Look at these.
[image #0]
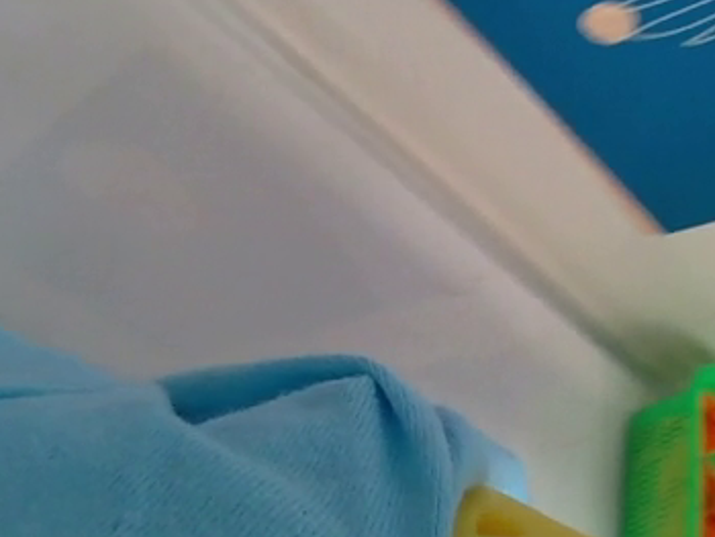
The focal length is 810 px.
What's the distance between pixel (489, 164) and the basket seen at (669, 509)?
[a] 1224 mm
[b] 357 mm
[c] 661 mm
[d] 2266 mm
[b] 357 mm

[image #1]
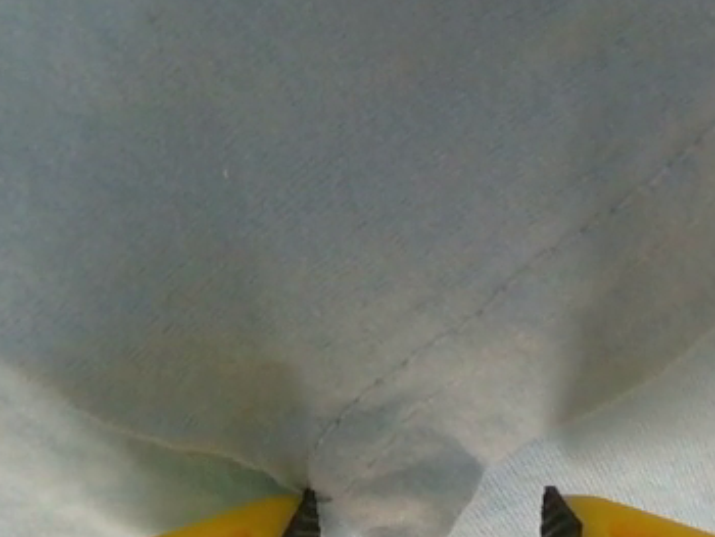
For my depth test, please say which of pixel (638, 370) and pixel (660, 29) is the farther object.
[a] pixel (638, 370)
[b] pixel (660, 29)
[a] pixel (638, 370)

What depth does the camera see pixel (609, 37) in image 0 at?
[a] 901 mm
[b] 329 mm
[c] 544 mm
[c] 544 mm

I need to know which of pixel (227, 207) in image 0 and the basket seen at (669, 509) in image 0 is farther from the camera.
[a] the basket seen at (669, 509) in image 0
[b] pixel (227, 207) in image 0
[a] the basket seen at (669, 509) in image 0

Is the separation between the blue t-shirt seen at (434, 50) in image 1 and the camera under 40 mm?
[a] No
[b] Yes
[a] No

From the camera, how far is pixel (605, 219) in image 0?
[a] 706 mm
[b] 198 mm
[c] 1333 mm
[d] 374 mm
[a] 706 mm

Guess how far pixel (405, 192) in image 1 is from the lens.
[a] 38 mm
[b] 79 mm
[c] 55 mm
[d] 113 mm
[b] 79 mm

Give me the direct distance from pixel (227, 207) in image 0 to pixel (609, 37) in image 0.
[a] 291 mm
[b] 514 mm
[a] 291 mm

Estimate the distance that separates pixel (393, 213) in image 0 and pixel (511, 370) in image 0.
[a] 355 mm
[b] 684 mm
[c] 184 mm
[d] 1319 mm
[c] 184 mm

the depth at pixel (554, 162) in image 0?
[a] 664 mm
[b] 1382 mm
[a] 664 mm

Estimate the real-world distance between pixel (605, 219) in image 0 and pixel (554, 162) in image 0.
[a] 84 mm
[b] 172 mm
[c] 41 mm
[a] 84 mm

